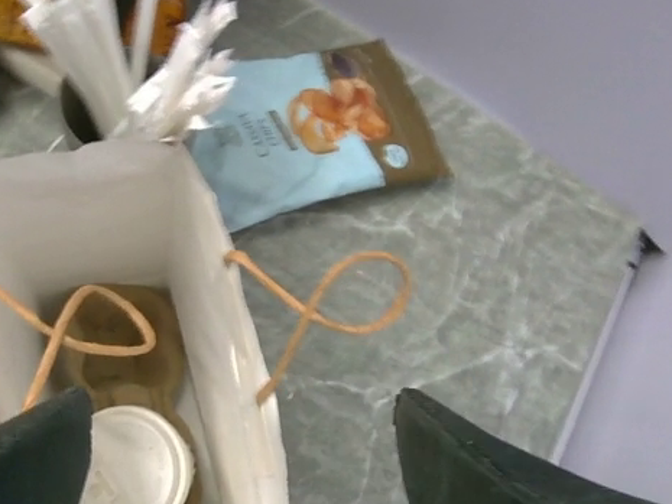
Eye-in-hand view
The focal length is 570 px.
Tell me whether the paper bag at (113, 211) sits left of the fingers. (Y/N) Y
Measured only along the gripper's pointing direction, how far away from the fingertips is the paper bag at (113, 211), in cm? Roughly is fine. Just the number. 20
